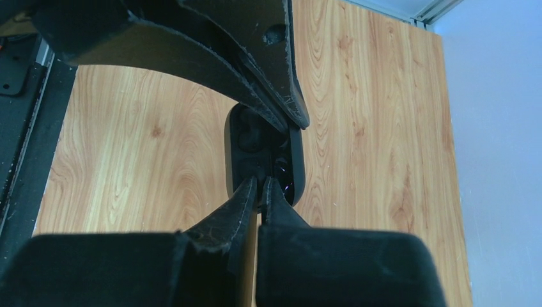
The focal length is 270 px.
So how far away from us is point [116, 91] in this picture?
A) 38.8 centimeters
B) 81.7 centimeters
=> A
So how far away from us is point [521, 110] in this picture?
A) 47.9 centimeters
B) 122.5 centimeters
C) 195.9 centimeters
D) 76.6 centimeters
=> A
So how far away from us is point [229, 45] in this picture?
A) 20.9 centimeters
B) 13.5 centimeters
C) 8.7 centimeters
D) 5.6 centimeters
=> C
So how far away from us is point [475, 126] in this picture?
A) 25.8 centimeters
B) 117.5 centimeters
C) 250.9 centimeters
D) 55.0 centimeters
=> D
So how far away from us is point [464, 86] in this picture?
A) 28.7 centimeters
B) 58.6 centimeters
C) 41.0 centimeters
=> B
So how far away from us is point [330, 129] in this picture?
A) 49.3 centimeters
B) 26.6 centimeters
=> A
